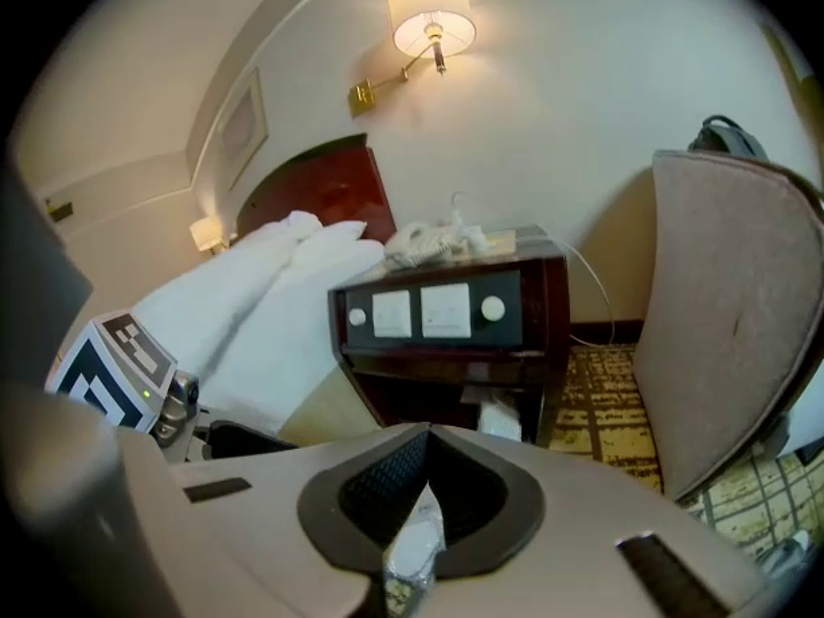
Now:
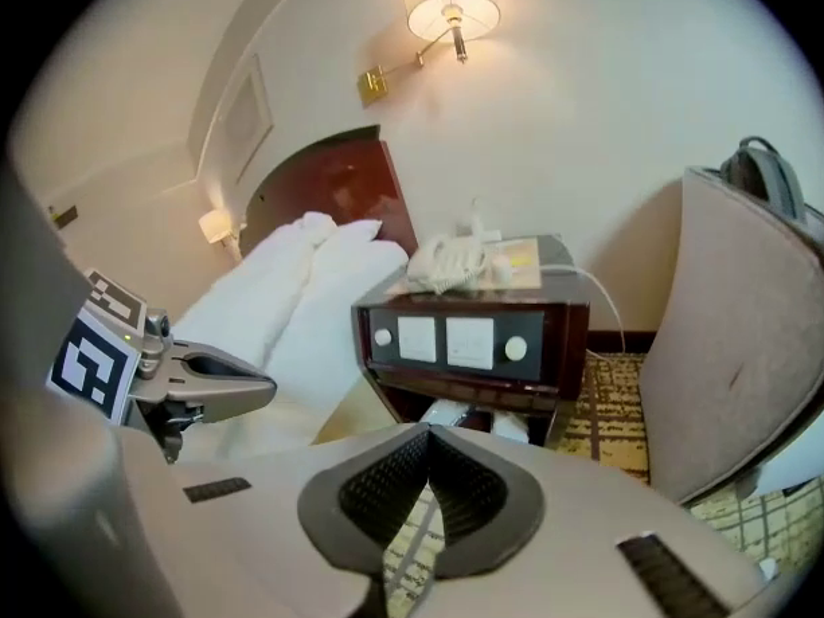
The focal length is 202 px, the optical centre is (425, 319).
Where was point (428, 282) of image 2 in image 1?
[403, 258]
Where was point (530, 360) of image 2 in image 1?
[510, 321]
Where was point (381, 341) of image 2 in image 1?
[355, 322]
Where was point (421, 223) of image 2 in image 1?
[404, 223]
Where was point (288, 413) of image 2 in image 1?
[255, 396]
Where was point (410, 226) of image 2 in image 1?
[394, 226]
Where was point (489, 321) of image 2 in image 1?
[464, 286]
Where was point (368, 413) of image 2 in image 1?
[349, 409]
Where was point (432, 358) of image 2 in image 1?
[407, 332]
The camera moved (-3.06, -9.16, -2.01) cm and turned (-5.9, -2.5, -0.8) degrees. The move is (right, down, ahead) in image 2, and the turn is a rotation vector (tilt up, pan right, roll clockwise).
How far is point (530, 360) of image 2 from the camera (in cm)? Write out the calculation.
Same point in image 1: (510, 321)
Lens distortion: small
Corrected for the turn = (510, 321) rotated by (5.9, 2.5, 0.8) degrees = (521, 301)
Shift in y = 301 - 360 = -59 px
Pixels from centre = 301 - 319 = -18 px
Depth = (focal length × move down - pixels from centre × move ahead) / shift = (202 × (-9.16) - (-18) × (-2.01)) / (-59) = (-1850.32 - 36.18) / (-59) = -1886.5 / (-59) = 32.0 cm
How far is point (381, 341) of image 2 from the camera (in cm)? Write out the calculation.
Same point in image 1: (355, 322)
Lens distortion: small
Corrected for the turn = (355, 322) rotated by (5.9, 2.5, 0.8) degrees = (365, 300)
Shift in y = 300 - 341 = -41 px
Pixels from centre = 300 - 319 = -19 px
Depth = (focal length × move down - pixels from centre × move ahead) / shift = (202 × (-9.16) - (-19) × (-2.01)) / (-41) = (-1850.32 - 38.19) / (-41) = -1888.51 / (-41) = 46.1 cm
